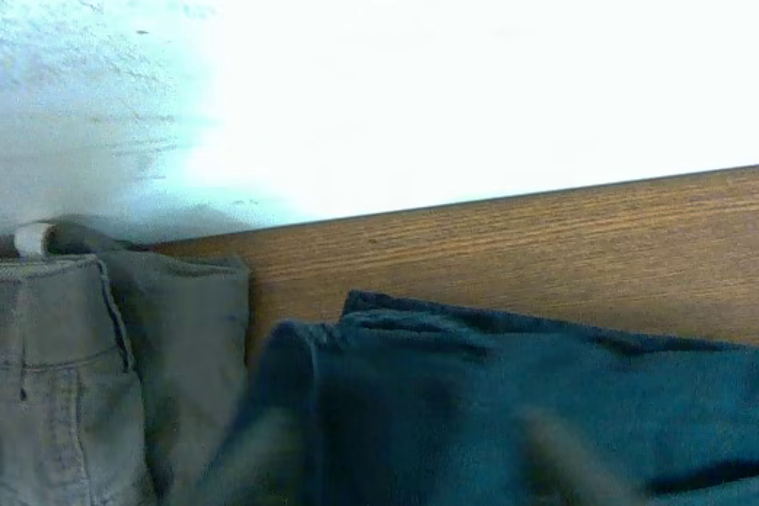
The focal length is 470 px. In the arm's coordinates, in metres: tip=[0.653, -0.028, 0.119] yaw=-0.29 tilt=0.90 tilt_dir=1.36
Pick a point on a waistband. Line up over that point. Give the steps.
Waistband: pixel (29, 308)
Where the gripper would land: (436, 459)
Error right in the picture ≈ -0.164 m
Error up in the picture ≈ 0.052 m
Picture right, in the arm's axes = (cos(yaw), sin(yaw)) = (cos(-0.29), sin(-0.29)) = (0.958, -0.286)
Picture up, in the arm's axes = (-sin(yaw), cos(yaw)) = (0.286, 0.958)
Move = error right * picture right + error up * picture up = -0.164 * (0.958, -0.286) + 0.052 * (0.286, 0.958) = (-0.142, 0.097) m
Goal = tip + move = (0.653, -0.028) + (-0.142, 0.097) = (0.511, 0.069) m
Length of the move = sqrt((-0.142)^2 + 0.097^2) = 0.172 m
Lined up before moving (within 0.02 m)? 0.172 >= 0.02, so no
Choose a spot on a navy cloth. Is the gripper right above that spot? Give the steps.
Navy cloth: pixel (733, 425)
Where the gripper would land: (436, 459)
Error right in the picture ≈ 0.128 m
Error up in the picture ≈ 0.014 m
Picture right, in the arm's axes = (cos(yaw), sin(yaw)) = (cos(-0.29), sin(-0.29)) = (0.958, -0.286)
Picture up, in the arm's axes = (-sin(yaw), cos(yaw)) = (0.286, 0.958)
Move = error right * picture right + error up * picture up = 0.128 * (0.958, -0.286) + 0.014 * (0.286, 0.958) = (0.127, -0.023) m
Goal = tip + move = (0.653, -0.028) + (0.127, -0.023) = (0.780, -0.051) m
Length of the move = sqrt(0.127^2 + (-0.023)^2) = 0.129 m
Lined up (within 0.02 m)? 0.129 >= 0.02, so no
